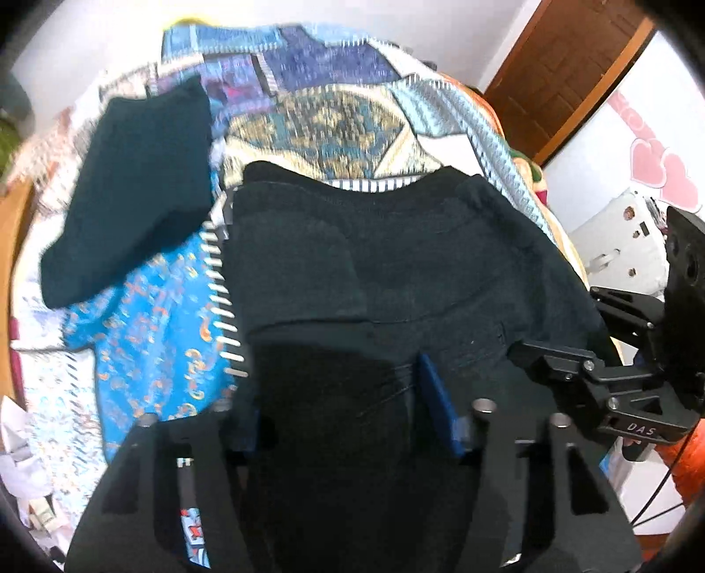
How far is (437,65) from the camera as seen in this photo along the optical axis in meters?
1.393

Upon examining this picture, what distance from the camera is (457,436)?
6.7cm

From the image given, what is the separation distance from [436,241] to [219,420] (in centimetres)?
14.6

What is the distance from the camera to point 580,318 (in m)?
0.128

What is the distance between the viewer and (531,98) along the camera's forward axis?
4.296 feet

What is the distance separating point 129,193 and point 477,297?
32.2cm

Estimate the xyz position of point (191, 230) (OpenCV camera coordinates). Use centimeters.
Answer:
(-13.7, -4.5, 19.6)

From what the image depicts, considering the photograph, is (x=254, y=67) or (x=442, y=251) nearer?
(x=442, y=251)

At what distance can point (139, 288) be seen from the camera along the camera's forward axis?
19.7 centimetres

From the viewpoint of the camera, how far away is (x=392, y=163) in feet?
0.862

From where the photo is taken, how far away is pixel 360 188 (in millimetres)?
235

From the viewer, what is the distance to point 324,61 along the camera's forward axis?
0.348 meters

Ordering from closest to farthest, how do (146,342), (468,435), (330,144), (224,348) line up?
(468,435), (224,348), (146,342), (330,144)

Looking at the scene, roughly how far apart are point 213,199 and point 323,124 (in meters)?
0.143

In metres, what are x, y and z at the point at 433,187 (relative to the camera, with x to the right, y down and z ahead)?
(0.058, -0.069, 0.179)

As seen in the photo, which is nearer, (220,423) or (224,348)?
(220,423)

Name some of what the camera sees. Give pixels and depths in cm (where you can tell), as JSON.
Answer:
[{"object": "white machine", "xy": [617, 247]}, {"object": "patchwork bedspread", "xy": [146, 335], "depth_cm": 17.9}, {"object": "brown door", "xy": [560, 66]}]

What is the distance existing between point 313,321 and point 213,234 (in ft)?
0.369
